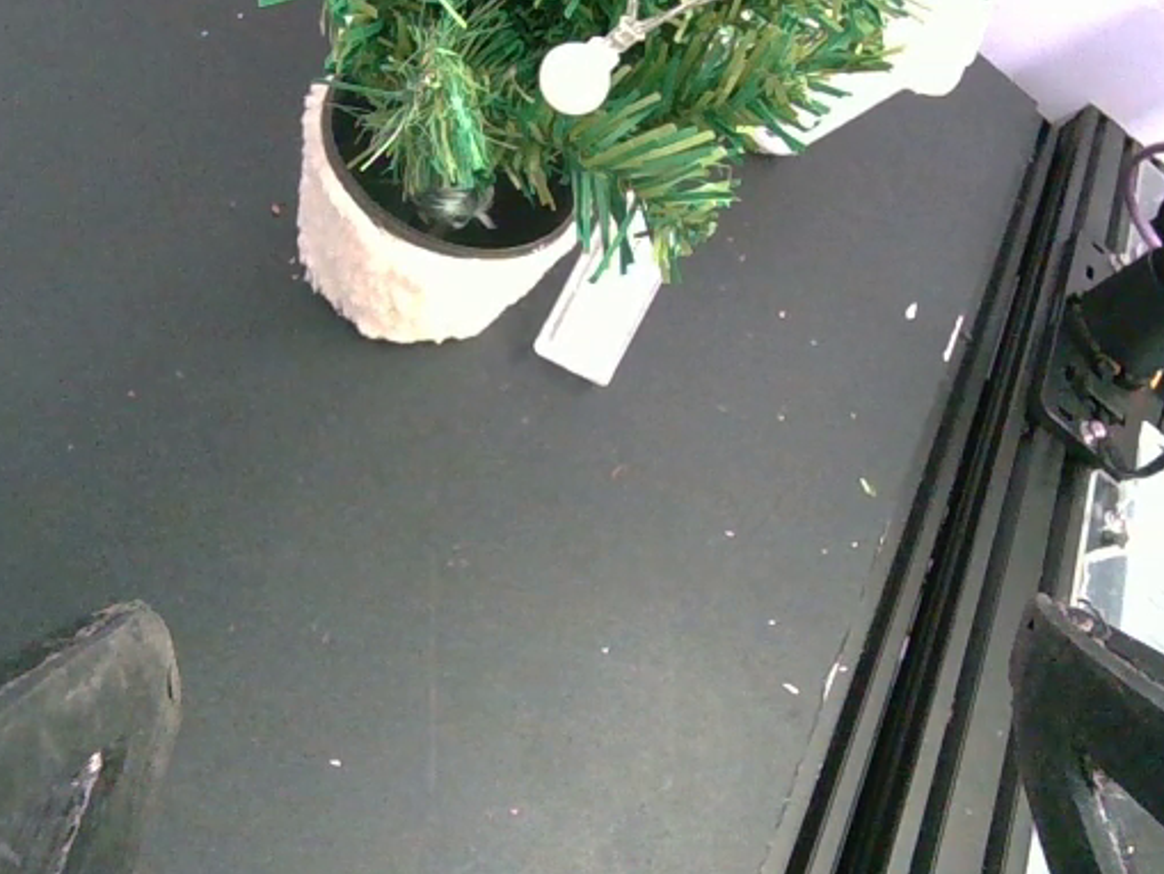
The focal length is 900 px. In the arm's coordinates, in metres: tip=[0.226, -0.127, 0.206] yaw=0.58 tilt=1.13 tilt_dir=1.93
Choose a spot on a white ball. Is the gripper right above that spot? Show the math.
White ball: pixel (577, 69)
Spot straight below the gripper: (297, 862)
Gap right in the image ≈ 0.006 m
Gap up in the image ≈ 0.133 m
Image right, in the arm's axes = (cos(yaw), sin(yaw)) = (cos(0.58), sin(0.58)) = (0.836, 0.548)
Image up, in the arm's axes = (-sin(yaw), cos(yaw)) = (-0.548, 0.836)
Move = gap right × image right + gap up × image up = 0.006 × (0.836, 0.548) + 0.133 × (-0.548, 0.836) = (-0.068, 0.114) m
Target = tip + move = (0.226, -0.127) + (-0.068, 0.114) = (0.158, -0.013) m
Length of the move = √((-0.068)² + 0.114²) = 0.133 m
Lined up (within 0.02 m)? 0.133 ≥ 0.02, so no
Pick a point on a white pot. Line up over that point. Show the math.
White pot: pixel (410, 287)
Spot straight below the gripper: (297, 862)
Gap right in the image ≈ -0.002 m
Gap up in the image ≈ 0.168 m
Image right, in the arm's axes = (cos(yaw), sin(yaw)) = (cos(0.58), sin(0.58)) = (0.836, 0.548)
Image up, in the arm's axes = (-sin(yaw), cos(yaw)) = (-0.548, 0.836)
Move = gap right × image right + gap up × image up = -0.002 × (0.836, 0.548) + 0.168 × (-0.548, 0.836) = (-0.094, 0.139) m
Target = tip + move = (0.226, -0.127) + (-0.094, 0.139) = (0.132, 0.012) m
Length of the move = √((-0.094)² + 0.139²) = 0.168 m
Lined up before the move (within 0.02 m)? 0.168 ≥ 0.02, so no
